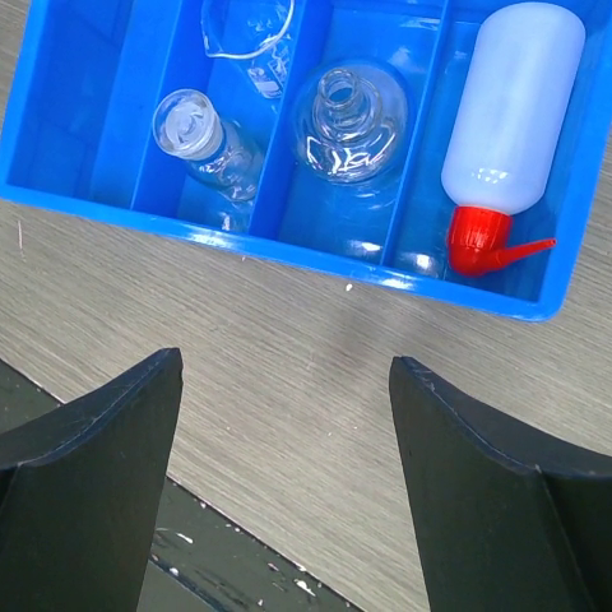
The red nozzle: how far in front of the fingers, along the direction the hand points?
Approx. 13.3 centimeters.

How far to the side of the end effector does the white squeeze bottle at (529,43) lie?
About 13.1 centimeters right.

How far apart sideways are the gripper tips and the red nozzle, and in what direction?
10.8 centimeters right, more or less.

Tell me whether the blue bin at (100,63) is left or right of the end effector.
Left for the blue bin.

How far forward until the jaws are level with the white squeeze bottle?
20.1 centimeters ahead.

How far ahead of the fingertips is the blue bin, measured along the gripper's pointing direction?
29.9 centimeters.

